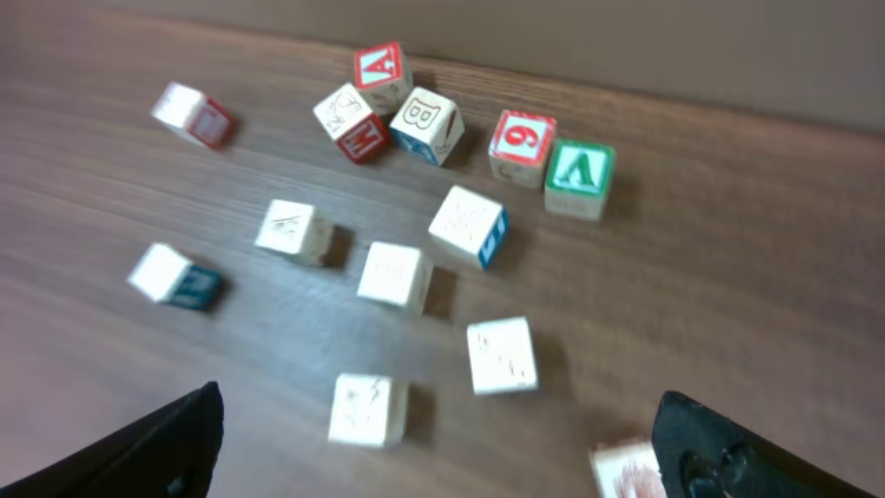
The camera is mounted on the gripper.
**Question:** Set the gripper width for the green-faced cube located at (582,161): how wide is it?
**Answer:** Something like 31 mm.

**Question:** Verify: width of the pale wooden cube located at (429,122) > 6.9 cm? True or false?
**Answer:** False

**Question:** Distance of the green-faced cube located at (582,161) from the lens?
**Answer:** 233 mm or so.

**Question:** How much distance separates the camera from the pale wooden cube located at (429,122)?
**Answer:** About 264 mm.

